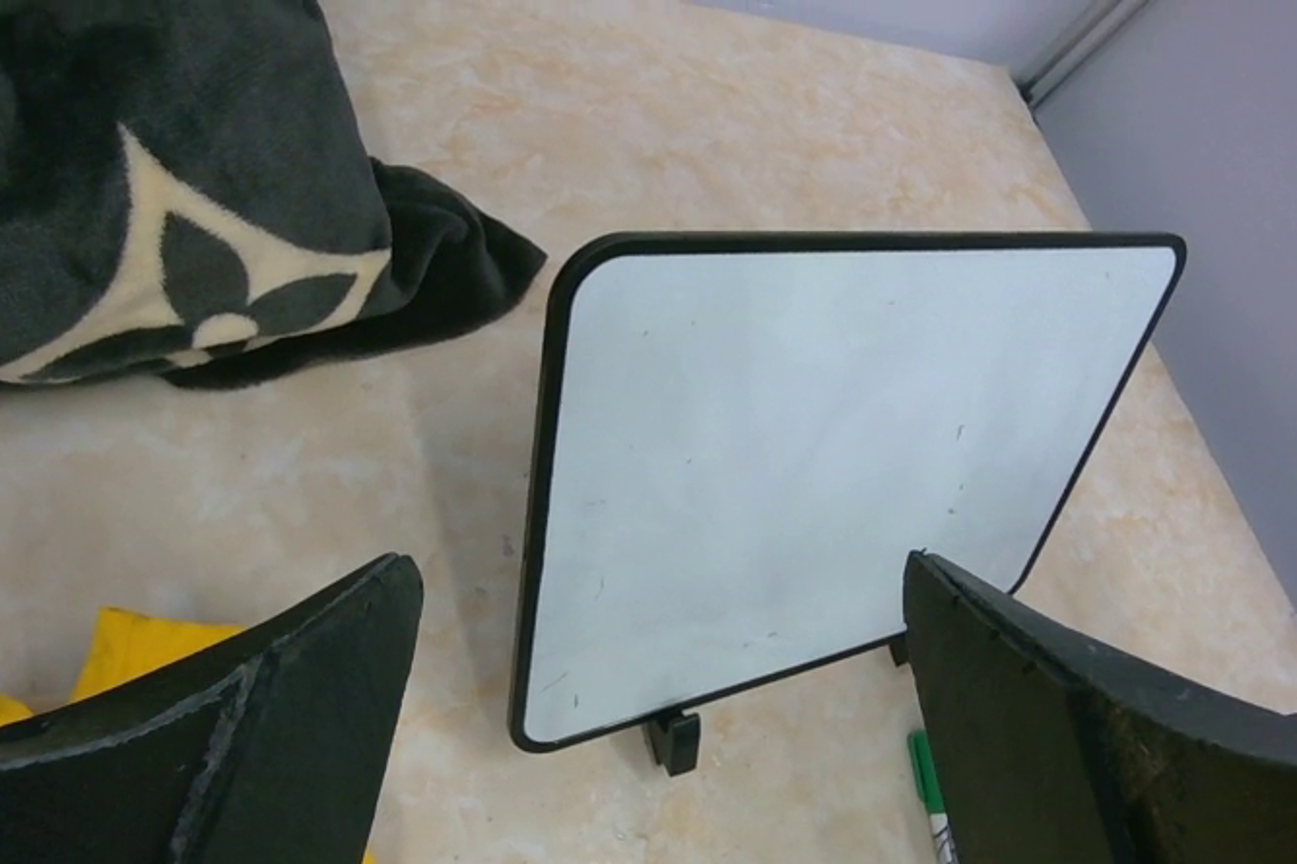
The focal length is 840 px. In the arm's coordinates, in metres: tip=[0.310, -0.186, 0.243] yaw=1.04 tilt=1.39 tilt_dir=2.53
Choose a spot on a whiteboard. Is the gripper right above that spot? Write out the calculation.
Whiteboard: pixel (830, 397)
Spot straight below the gripper: (424, 769)
Offset right in the image ≈ 0.101 m
Offset up in the image ≈ 0.113 m
Image right, in the arm's axes = (cos(yaw), sin(yaw)) = (cos(1.04), sin(1.04)) = (0.506, 0.862)
Image up, in the arm's axes = (-sin(yaw), cos(yaw)) = (-0.862, 0.506)
Move = offset right × image right + offset up × image up = 0.101 × (0.506, 0.862) + 0.113 × (-0.862, 0.506) = (-0.046, 0.144) m
Goal = tip + move = (0.310, -0.186) + (-0.046, 0.144) = (0.264, -0.042) m
Distance to move = √((-0.046)² + 0.144²) = 0.151 m
Lined up (within 0.02 m)? 0.151 ≥ 0.02, so no
